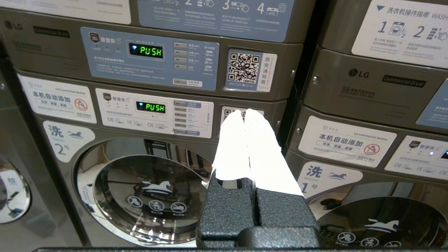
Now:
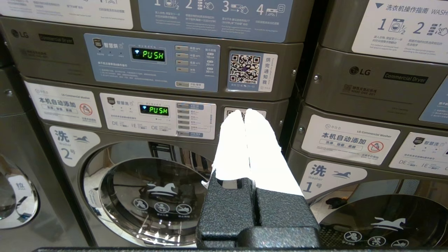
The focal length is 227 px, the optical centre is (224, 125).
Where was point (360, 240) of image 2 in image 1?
[354, 241]
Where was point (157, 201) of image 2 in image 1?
[152, 199]
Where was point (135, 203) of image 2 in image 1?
[129, 201]
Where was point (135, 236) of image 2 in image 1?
[129, 234]
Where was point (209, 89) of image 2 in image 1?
[207, 88]
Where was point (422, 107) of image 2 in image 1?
[419, 111]
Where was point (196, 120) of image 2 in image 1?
[193, 119]
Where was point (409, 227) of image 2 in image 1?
[402, 229]
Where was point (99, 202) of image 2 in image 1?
[93, 199]
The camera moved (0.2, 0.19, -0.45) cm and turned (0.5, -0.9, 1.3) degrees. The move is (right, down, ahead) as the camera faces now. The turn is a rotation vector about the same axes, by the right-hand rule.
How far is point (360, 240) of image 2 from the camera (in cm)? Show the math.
Same point in image 1: (354, 241)
Lens distortion: small
With the camera's turn undone = (354, 241) rotated by (-0.5, 0.9, -1.3) degrees = (362, 242)
Disparity in x = 362 − 360 = 2 px, too small to triangulate
Depth by eye ≈ 72.2 cm
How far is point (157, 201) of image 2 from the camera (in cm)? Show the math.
Same point in image 1: (152, 199)
Lens distortion: small
With the camera's turn undone = (152, 199) rotated by (-0.5, 0.9, -1.3) degrees = (157, 202)
Disparity in y = 202 − 201 = 1 px, too small to triangulate
Depth by eye ≈ 75.6 cm
